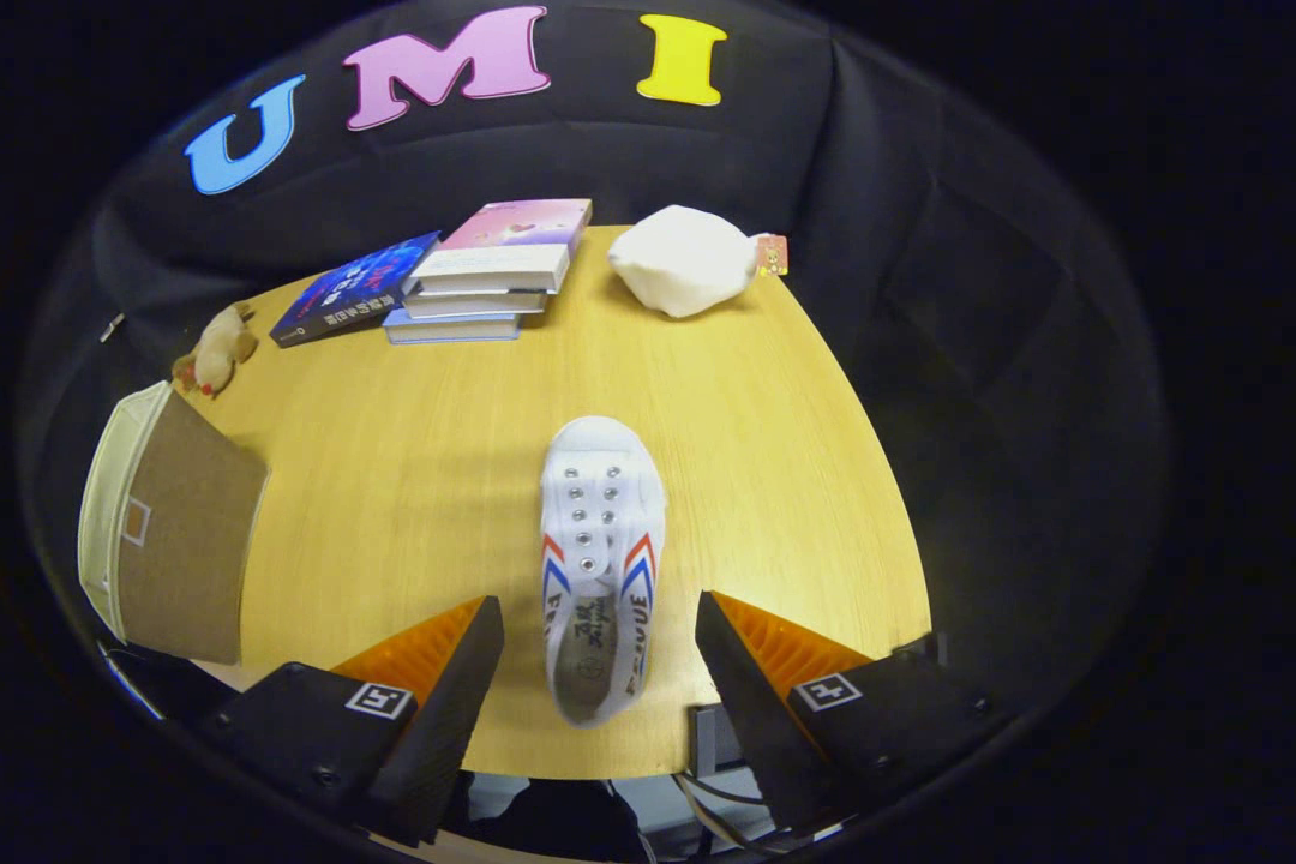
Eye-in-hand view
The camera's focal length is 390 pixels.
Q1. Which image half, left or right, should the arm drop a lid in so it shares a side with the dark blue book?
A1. left

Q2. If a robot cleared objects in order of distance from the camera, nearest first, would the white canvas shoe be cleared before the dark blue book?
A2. yes

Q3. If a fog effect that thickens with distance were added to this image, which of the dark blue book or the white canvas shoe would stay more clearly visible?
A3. the white canvas shoe

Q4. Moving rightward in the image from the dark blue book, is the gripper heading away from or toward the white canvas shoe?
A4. toward

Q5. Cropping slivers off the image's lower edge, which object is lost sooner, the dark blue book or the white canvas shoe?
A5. the white canvas shoe

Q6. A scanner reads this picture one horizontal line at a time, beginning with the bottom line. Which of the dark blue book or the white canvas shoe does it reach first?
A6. the white canvas shoe

